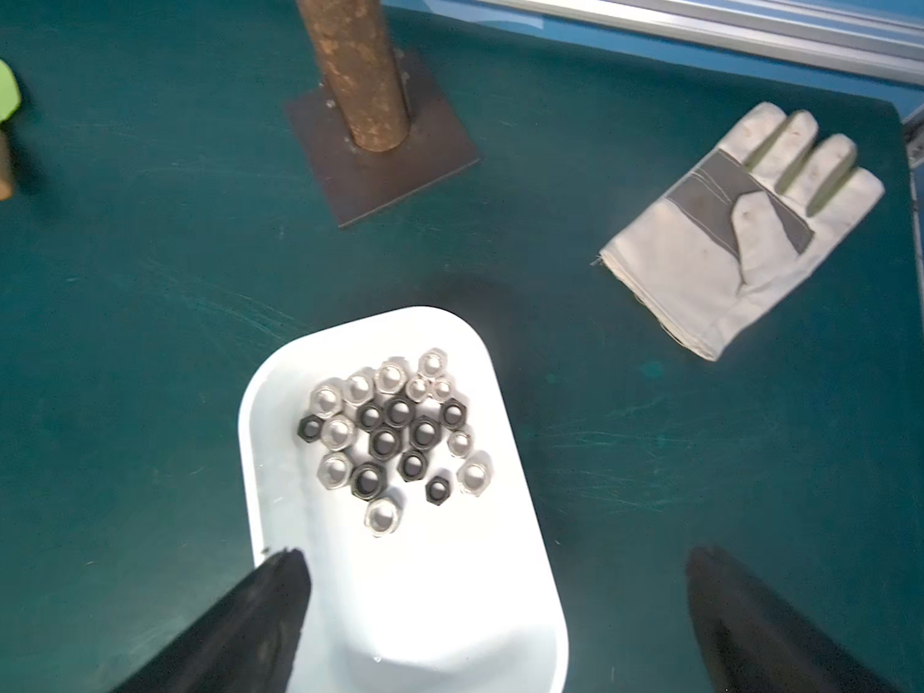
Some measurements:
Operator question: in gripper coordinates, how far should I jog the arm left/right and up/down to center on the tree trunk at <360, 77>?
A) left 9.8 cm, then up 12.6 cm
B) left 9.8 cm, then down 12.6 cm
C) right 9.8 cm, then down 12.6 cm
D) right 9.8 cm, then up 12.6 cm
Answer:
A
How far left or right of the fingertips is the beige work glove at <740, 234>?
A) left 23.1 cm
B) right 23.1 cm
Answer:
B
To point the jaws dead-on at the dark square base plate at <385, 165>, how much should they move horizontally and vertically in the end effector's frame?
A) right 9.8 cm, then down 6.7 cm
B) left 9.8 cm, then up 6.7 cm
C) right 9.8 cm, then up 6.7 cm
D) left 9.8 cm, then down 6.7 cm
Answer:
B
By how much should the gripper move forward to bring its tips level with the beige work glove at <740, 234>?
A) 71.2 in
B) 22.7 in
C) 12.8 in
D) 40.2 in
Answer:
C
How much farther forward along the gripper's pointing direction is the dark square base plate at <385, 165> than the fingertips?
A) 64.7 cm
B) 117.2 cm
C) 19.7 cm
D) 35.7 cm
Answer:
D
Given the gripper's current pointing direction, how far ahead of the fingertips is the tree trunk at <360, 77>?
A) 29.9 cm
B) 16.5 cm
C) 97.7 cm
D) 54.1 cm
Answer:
A
